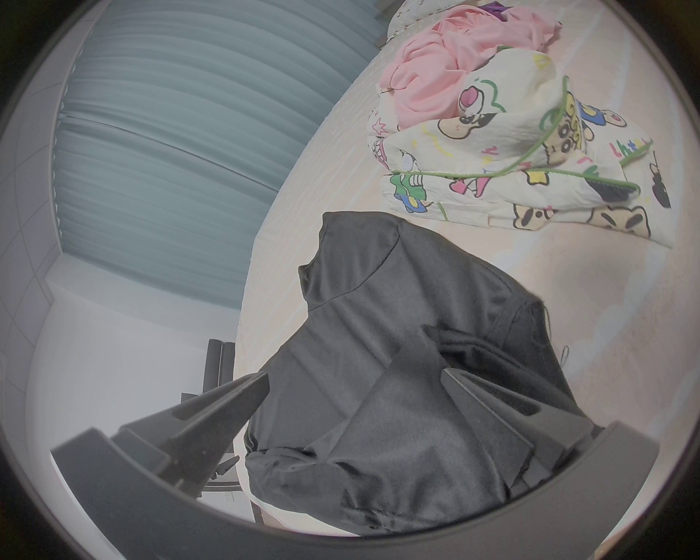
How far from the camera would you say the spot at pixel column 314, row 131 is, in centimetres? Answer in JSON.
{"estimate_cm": 112.7}
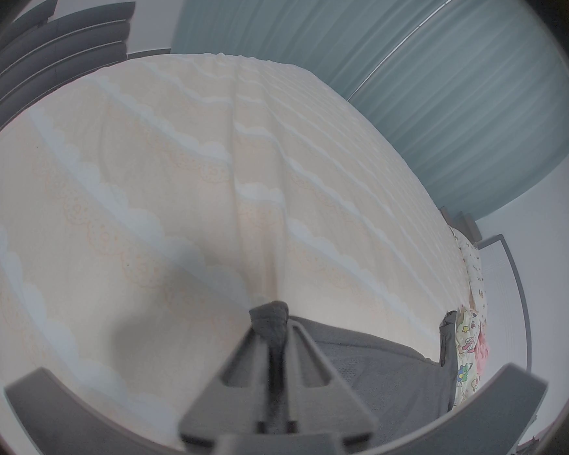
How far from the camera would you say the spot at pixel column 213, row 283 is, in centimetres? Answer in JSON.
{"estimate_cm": 8.3}
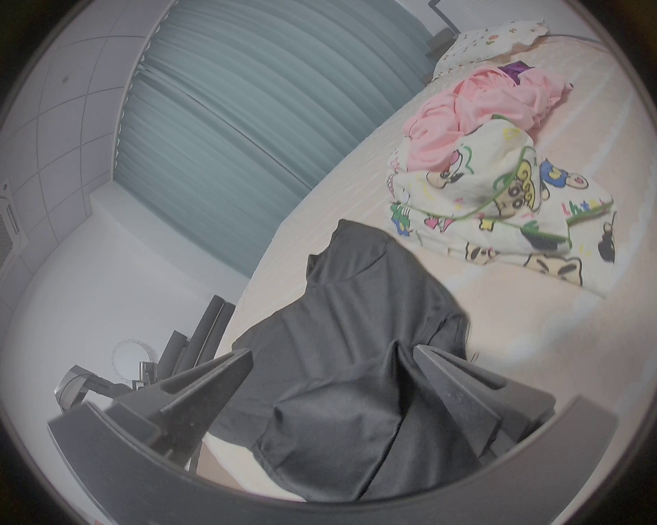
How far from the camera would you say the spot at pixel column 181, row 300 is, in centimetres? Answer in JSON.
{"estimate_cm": 173.0}
